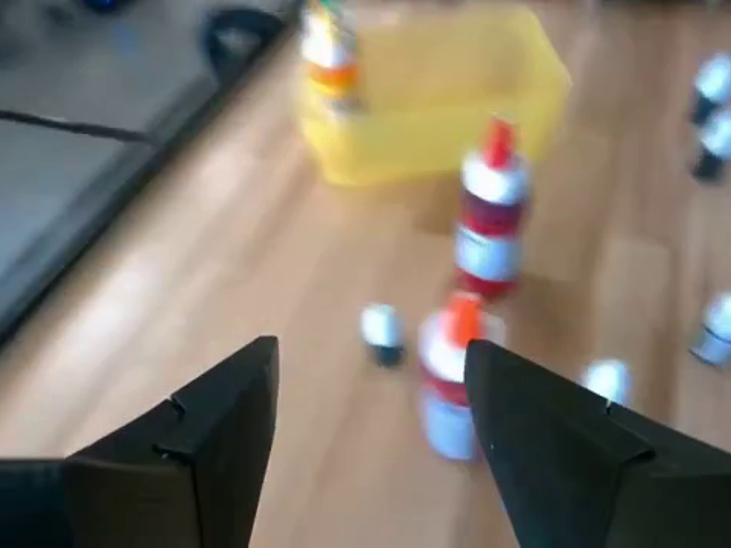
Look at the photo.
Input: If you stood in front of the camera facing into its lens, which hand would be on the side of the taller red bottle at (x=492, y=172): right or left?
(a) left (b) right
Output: (a)
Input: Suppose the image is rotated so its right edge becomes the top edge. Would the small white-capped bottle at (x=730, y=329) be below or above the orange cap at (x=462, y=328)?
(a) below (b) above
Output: (b)
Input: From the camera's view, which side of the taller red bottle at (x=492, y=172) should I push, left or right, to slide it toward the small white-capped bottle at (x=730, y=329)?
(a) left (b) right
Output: (a)
